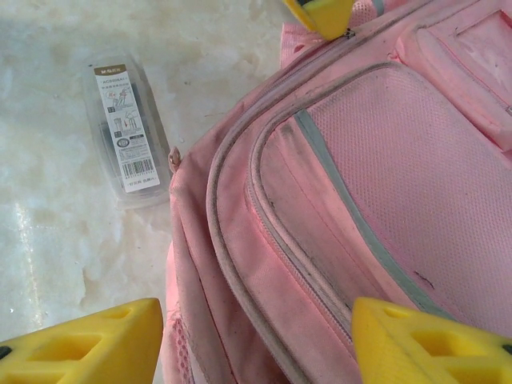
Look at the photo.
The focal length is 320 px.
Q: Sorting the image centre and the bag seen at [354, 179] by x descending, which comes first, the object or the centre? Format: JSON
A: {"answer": "the object"}
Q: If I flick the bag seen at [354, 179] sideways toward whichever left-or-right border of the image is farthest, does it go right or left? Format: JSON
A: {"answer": "left"}
